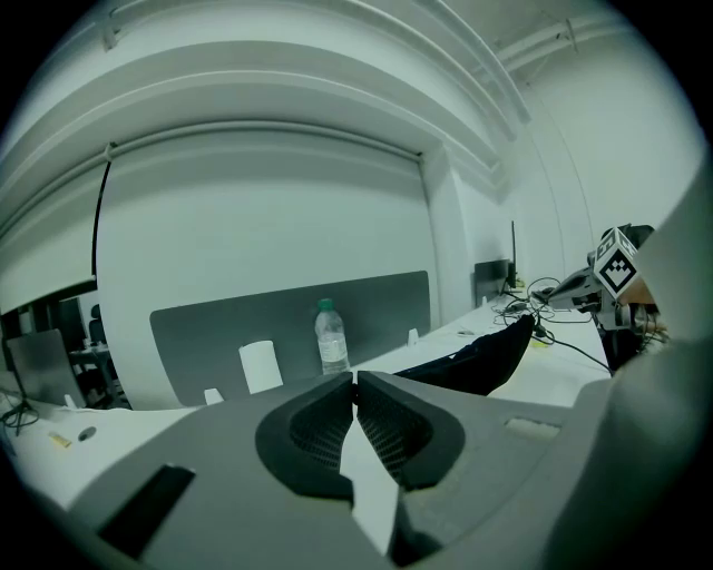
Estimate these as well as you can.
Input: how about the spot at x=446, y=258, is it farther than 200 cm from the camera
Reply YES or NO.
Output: NO
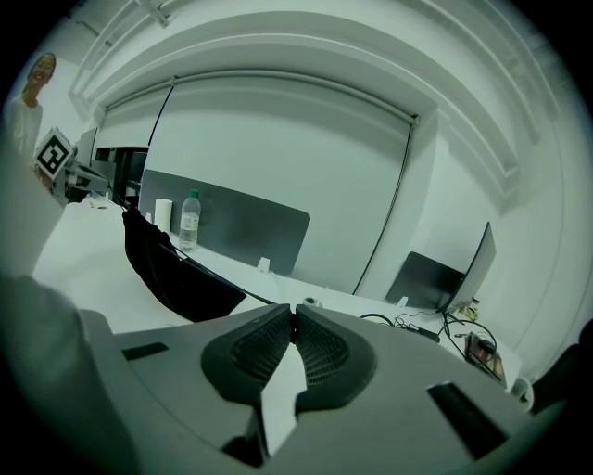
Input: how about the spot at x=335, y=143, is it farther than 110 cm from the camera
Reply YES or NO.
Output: NO
